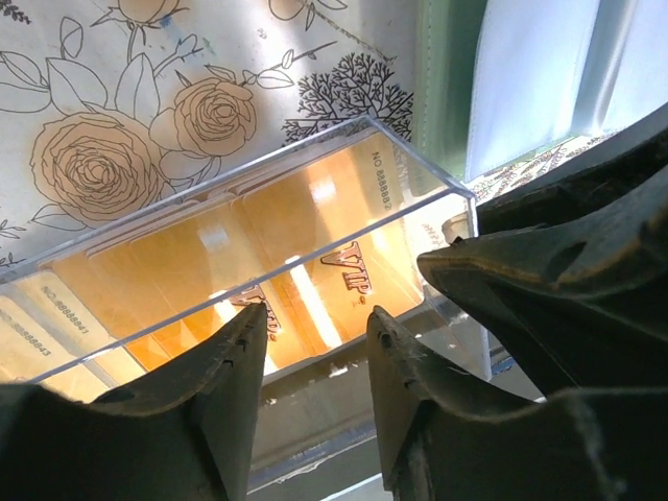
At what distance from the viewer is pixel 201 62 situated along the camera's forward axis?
135 millimetres

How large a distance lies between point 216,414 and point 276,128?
0.105 meters

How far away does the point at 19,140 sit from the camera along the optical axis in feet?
0.429

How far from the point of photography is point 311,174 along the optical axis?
156 millimetres

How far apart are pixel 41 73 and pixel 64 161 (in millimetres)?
26

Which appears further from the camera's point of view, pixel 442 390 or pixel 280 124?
pixel 280 124

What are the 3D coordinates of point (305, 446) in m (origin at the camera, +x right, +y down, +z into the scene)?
(-0.018, 0.119, 0.269)

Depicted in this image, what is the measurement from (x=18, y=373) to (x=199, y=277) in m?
0.079

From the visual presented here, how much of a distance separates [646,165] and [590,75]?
0.108 meters

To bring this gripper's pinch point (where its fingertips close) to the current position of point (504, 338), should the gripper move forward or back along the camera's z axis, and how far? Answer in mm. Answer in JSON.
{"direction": "back", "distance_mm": 25}

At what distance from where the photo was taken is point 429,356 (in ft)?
0.320

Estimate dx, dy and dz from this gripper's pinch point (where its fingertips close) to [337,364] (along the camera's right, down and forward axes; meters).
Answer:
(0.008, 0.040, 0.088)

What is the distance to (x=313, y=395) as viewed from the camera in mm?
245

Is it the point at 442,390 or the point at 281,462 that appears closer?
the point at 442,390

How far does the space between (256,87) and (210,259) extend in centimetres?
6.1

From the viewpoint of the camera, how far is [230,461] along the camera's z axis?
0.284ft

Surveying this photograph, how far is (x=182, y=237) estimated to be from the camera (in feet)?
0.509

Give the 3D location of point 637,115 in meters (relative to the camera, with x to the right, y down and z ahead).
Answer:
(0.122, -0.054, 0.183)

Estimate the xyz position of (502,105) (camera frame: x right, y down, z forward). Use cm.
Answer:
(5.7, -4.9, 15.4)

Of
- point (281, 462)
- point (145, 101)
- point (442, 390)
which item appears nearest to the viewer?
point (442, 390)

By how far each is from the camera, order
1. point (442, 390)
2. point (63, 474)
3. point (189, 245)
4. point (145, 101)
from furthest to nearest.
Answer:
point (189, 245) > point (145, 101) > point (442, 390) > point (63, 474)

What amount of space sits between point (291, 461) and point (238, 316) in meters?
0.184

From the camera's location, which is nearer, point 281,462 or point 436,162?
point 436,162

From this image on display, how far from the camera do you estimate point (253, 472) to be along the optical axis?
0.268m

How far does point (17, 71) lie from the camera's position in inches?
4.77

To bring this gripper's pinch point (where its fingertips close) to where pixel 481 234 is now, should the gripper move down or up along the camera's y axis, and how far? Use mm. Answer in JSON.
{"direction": "up", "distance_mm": 25}

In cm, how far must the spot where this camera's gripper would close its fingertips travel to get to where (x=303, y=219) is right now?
3.4
